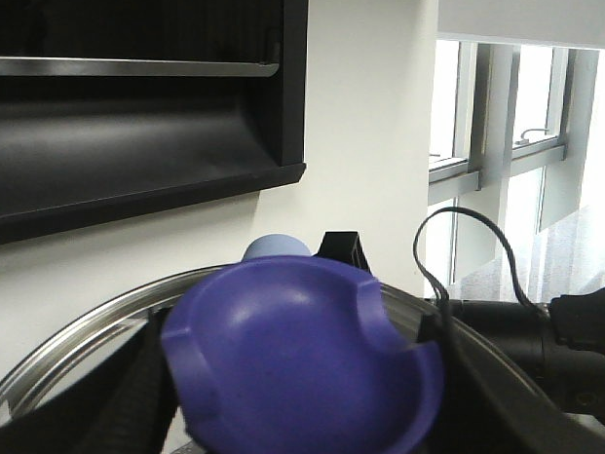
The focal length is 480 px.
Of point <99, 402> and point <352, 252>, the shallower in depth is point <99, 402>.
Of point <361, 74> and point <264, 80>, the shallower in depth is point <264, 80>.
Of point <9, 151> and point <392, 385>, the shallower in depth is point <392, 385>.
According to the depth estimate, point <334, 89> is 63.6 cm from the camera.
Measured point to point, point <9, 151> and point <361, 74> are 45.6 cm apart.
